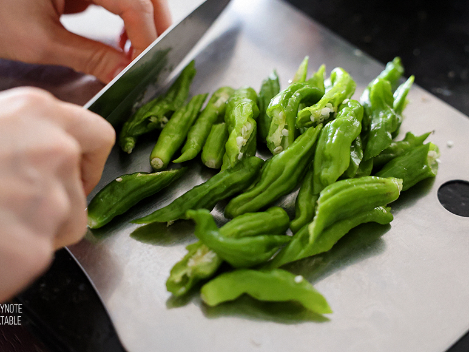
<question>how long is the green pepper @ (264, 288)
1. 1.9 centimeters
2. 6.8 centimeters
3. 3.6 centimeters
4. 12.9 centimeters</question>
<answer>2. 6.8 centimeters</answer>
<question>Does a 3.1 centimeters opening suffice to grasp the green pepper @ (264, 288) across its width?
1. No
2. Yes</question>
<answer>2. Yes</answer>
